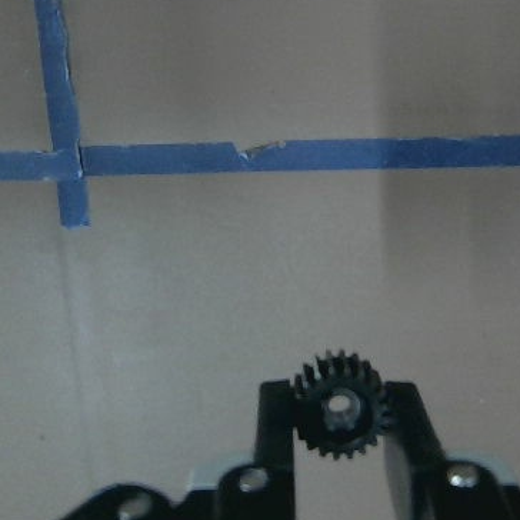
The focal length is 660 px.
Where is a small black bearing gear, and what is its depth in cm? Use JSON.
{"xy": [340, 397], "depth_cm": 14.9}
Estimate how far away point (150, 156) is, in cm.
21.3
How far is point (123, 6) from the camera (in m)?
0.20
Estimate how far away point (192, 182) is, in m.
0.21
